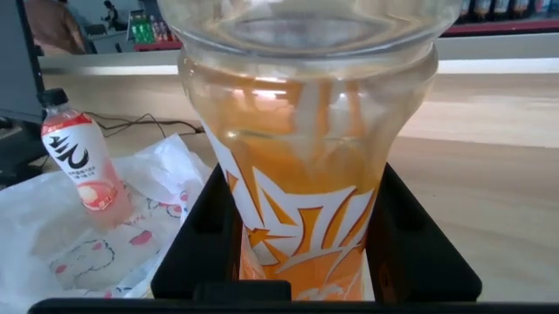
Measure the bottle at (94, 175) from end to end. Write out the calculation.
True size ≈ 20.4 cm
Endpoints: (44, 91), (122, 221)
Size in pixels = √((122 − 44)² + (221 − 91)²) = 152 px
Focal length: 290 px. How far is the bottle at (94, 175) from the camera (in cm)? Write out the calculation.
Depth = focal length × true size / size in pixels = 290 × 20.4 / 152 = 38.9 cm
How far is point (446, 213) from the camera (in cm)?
37.0
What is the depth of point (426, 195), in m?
0.400
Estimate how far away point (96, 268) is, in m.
0.374
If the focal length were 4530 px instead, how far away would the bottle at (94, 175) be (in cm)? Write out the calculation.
Depth = focal length × true size / size in pixels = 4530 × 20.4 / 152 = 608.0 cm
